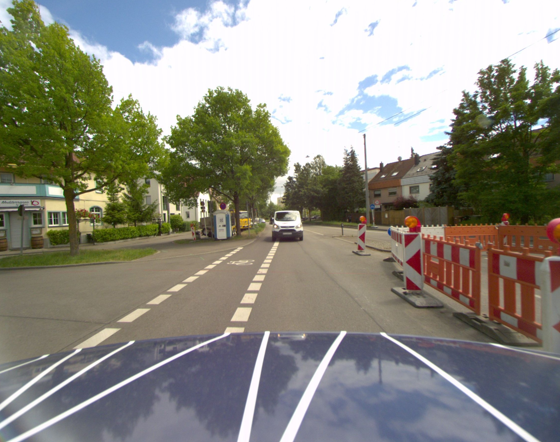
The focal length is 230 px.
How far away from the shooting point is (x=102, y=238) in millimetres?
18952

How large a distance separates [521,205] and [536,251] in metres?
10.0

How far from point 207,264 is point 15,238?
1884cm

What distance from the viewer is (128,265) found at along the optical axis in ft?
28.0

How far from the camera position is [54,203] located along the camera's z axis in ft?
56.8

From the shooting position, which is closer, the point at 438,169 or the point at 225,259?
the point at 225,259

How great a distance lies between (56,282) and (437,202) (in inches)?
1043

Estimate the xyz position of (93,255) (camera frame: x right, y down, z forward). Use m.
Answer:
(-9.79, 1.78, 11.26)

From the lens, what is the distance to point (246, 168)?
14283 mm

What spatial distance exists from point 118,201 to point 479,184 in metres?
32.0

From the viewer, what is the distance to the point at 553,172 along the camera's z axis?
16802 mm

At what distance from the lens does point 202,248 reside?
42.7ft

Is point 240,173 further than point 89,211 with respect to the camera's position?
No

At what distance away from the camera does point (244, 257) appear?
371 inches

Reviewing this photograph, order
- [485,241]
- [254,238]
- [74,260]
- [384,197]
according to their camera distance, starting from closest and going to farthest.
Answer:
1. [485,241]
2. [74,260]
3. [254,238]
4. [384,197]

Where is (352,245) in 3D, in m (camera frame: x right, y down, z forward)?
(4.15, 1.41, 13.29)

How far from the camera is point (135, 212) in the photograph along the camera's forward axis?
75.3 feet

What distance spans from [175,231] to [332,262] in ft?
118

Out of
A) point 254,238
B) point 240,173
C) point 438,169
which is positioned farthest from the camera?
point 438,169

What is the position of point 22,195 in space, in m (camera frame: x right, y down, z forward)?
(-19.41, -1.93, 15.90)

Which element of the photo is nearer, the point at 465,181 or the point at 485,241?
the point at 485,241

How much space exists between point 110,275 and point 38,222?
21579mm

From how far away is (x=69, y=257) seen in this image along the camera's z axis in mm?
10784
